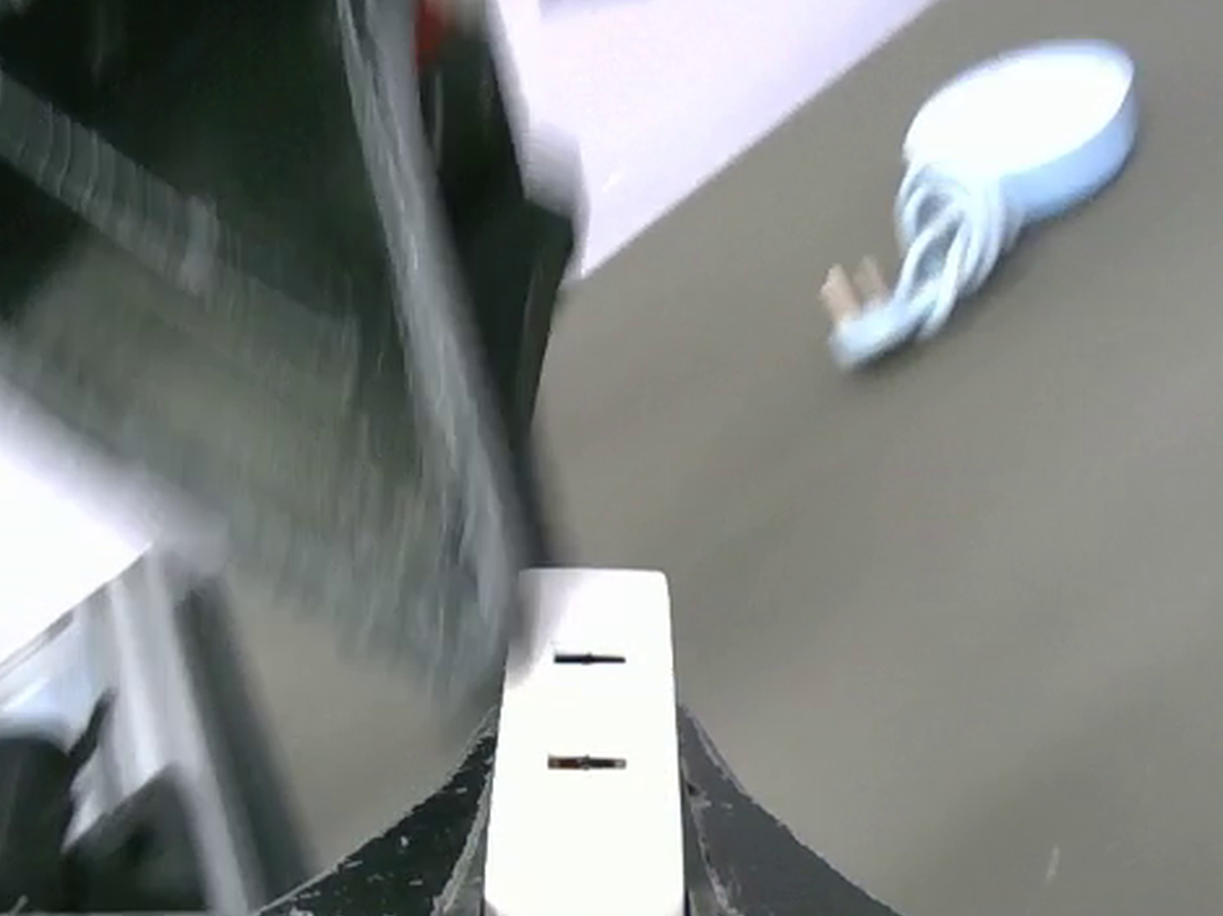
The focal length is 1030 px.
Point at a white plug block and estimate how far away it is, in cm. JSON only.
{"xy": [585, 880], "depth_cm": 8.6}
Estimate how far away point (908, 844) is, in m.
0.33
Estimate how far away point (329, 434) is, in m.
0.10
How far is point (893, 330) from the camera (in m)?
0.45
